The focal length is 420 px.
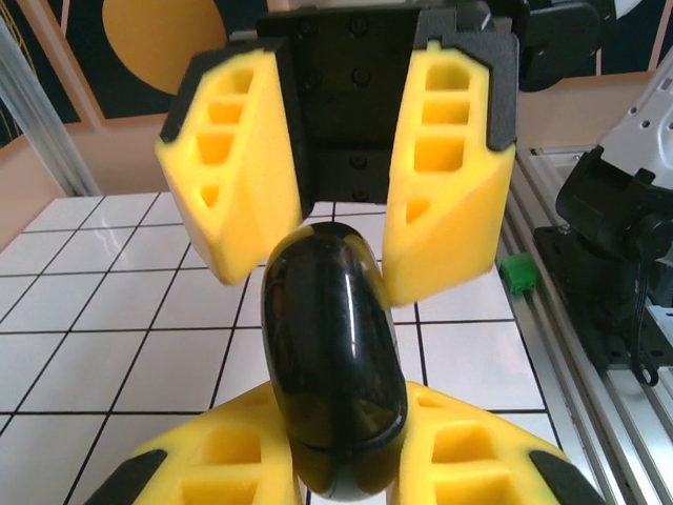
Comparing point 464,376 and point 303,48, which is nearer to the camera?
point 303,48

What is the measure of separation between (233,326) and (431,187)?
0.41 meters

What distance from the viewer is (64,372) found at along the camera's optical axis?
43.6 centimetres

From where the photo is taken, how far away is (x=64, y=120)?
69.4 centimetres

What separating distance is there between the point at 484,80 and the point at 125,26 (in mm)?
671

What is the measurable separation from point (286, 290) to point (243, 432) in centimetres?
2.5

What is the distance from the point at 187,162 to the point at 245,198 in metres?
0.02

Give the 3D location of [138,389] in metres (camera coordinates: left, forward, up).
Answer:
(0.195, 0.411, -0.134)

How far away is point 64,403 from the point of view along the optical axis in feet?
1.33

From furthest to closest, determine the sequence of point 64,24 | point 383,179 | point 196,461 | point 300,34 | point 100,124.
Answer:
point 100,124, point 64,24, point 383,179, point 300,34, point 196,461

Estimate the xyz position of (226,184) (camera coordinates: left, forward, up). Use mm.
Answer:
(24, 94, 16)

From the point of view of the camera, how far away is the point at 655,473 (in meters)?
0.31

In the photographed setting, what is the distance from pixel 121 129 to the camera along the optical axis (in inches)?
27.56

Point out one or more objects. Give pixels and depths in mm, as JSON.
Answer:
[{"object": "charging case", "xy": [333, 358], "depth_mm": 59}]

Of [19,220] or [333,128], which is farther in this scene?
[19,220]

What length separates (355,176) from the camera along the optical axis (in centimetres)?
15.7

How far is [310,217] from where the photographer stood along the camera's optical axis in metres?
0.60

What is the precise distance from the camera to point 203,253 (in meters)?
0.10
